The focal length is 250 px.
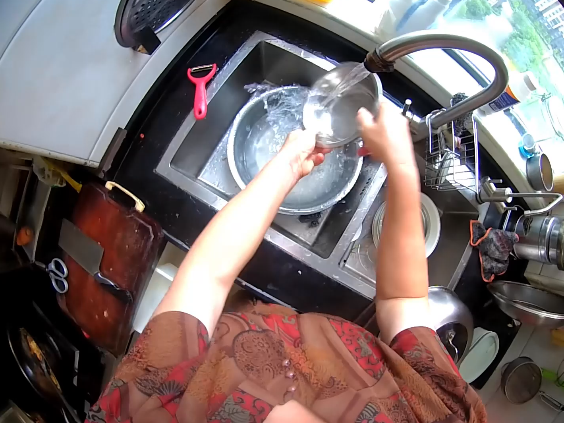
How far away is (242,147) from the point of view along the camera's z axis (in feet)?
2.167

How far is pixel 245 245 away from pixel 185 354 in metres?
0.160

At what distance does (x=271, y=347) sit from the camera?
10.52 inches

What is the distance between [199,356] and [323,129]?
1.371 ft

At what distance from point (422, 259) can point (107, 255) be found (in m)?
0.624

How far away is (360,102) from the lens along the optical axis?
1.459ft

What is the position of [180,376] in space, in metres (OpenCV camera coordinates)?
(-0.091, 0.143, 0.165)

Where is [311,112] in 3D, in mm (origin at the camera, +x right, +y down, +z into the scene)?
(57, -198, 456)

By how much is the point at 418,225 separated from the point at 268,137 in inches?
19.38

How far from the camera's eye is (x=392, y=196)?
0.306 m

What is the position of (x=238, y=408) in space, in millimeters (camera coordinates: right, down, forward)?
(-39, 167, 156)

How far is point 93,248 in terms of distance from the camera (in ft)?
1.421

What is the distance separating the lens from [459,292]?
0.501 metres

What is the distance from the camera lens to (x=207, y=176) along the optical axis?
0.681m

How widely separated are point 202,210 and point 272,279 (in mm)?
211

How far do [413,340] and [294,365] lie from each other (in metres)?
0.150

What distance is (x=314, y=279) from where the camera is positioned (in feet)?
1.626

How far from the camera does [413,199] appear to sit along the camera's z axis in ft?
0.971
